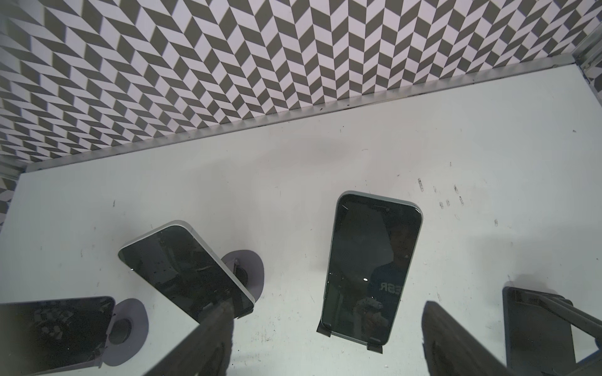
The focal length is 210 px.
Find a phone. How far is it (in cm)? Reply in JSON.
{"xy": [377, 223], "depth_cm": 18.2}
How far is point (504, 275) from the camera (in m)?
0.29
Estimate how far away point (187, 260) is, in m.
0.22
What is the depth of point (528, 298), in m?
0.26
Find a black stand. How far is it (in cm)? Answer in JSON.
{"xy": [540, 315], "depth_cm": 25.9}
